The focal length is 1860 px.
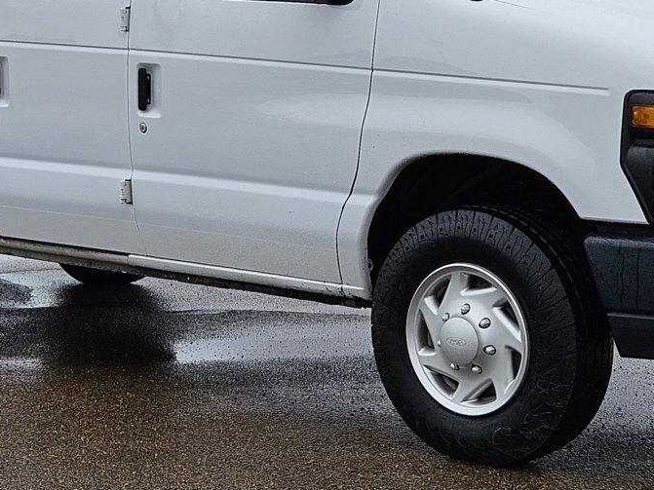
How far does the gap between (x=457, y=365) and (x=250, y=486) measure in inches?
29.9

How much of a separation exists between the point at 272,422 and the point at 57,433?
755mm

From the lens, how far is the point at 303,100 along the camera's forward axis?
6.16 meters

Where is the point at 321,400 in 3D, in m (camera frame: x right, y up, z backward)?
(-0.02, -0.57, -6.87)

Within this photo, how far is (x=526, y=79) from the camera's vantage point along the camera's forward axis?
5592 mm

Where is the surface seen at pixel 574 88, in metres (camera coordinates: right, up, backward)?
(0.73, 0.46, -5.48)

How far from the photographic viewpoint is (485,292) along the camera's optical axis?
19.1ft

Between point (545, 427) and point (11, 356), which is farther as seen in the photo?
point (11, 356)

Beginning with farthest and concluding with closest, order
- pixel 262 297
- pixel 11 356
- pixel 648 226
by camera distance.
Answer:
pixel 262 297 > pixel 11 356 > pixel 648 226

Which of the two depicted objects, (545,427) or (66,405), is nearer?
(545,427)

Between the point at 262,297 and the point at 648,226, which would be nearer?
the point at 648,226

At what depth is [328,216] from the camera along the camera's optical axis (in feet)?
20.1

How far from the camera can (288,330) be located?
827 centimetres

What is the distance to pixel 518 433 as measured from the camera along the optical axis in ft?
18.9

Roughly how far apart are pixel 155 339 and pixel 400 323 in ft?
7.46

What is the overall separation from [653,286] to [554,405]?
1.70 ft

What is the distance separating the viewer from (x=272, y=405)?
6795 mm

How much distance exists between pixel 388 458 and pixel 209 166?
1204mm

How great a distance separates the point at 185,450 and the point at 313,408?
741 mm

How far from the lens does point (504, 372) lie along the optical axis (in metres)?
5.82

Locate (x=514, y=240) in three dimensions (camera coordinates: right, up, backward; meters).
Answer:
(0.57, 0.02, -5.68)

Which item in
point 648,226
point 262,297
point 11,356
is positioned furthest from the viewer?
point 262,297

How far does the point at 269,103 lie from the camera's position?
246 inches
